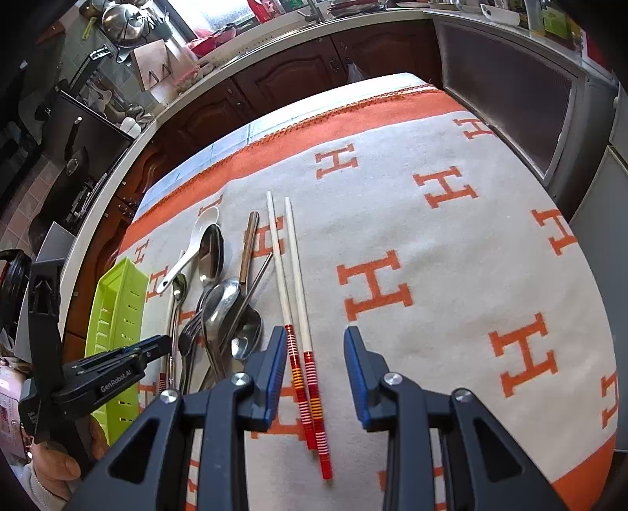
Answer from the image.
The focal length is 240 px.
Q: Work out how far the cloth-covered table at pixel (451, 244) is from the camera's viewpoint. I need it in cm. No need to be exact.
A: 15 cm.
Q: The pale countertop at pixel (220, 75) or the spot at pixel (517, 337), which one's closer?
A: The spot at pixel (517, 337).
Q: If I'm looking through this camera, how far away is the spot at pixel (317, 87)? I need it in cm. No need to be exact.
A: 67 cm.
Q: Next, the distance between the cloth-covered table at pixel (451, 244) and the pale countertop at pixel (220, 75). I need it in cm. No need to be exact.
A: 88 cm.
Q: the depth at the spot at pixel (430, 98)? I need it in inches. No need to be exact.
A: 9 in.
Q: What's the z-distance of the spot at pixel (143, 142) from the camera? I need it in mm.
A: 589 mm.
